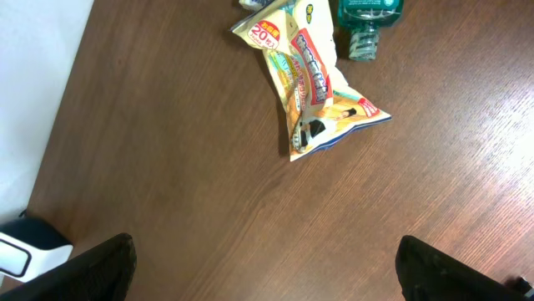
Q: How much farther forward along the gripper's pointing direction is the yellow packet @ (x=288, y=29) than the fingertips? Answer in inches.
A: 10.4 inches
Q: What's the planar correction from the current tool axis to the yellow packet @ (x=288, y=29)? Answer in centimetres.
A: 2.5 centimetres to the right / 6.8 centimetres up
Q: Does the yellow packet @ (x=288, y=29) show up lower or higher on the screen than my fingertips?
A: higher
